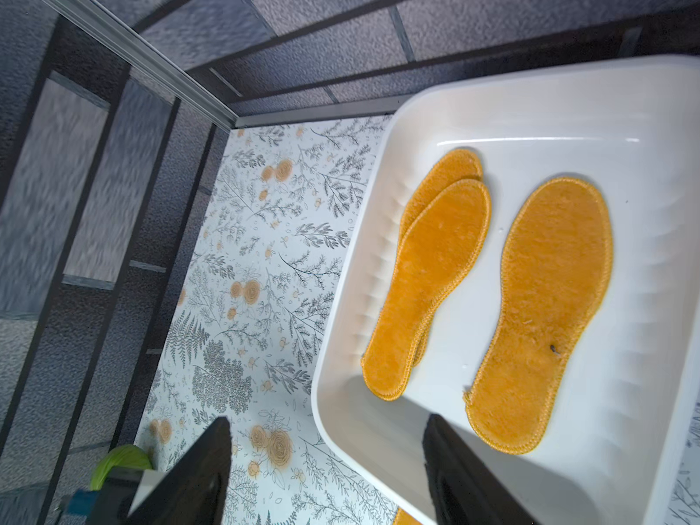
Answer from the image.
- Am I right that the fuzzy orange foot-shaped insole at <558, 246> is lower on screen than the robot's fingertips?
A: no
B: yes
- A
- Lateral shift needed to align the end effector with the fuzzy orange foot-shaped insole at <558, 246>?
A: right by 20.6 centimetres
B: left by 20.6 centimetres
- A
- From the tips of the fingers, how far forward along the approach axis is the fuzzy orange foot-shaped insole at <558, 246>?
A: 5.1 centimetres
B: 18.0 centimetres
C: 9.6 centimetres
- B
